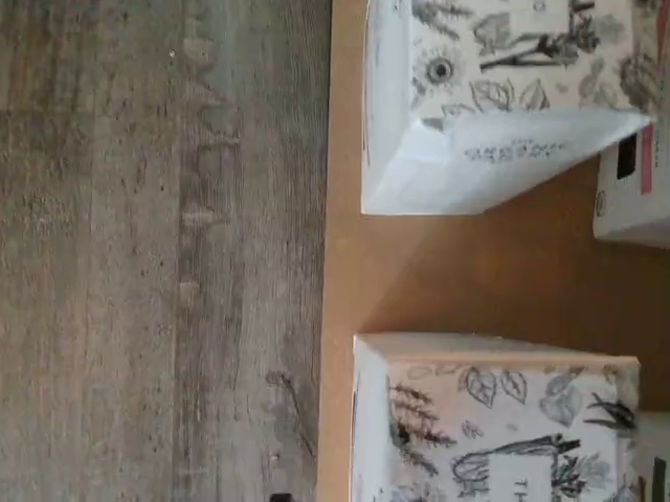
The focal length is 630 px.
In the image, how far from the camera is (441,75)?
159mm

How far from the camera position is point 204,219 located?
40.6cm

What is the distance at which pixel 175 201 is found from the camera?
40.6 cm

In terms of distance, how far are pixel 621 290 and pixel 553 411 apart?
0.219 meters

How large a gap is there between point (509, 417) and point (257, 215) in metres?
0.284

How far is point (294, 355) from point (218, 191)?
4.58 inches

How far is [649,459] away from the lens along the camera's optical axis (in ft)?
0.935

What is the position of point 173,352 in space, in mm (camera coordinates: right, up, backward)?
(-108, -57, -400)

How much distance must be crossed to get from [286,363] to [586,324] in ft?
0.597

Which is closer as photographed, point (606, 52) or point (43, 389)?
point (606, 52)

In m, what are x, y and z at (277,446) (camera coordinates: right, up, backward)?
(-0.042, -0.116, -0.401)

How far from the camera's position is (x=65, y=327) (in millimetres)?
397

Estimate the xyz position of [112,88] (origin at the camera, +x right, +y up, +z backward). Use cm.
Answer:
(-14.8, 11.1, -40.7)

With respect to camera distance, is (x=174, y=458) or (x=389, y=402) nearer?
(x=389, y=402)

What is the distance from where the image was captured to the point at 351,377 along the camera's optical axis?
13.11 inches

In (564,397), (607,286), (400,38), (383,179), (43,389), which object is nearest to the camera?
(564,397)

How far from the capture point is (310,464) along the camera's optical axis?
402 millimetres

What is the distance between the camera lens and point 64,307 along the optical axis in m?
0.397

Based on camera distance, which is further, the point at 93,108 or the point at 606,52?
the point at 93,108

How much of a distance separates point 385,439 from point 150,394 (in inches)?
10.91

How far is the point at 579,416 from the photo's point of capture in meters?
0.150

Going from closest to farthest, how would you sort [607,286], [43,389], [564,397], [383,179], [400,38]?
[564,397] < [400,38] < [383,179] < [607,286] < [43,389]

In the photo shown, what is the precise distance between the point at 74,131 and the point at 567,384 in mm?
356
